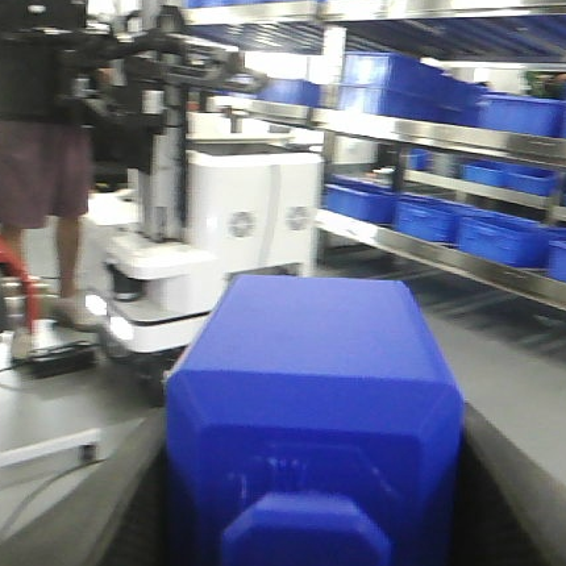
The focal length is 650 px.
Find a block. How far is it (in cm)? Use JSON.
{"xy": [313, 392], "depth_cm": 9.3}
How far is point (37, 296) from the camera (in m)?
1.013
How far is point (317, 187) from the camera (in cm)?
227.4
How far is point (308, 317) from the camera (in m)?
0.119
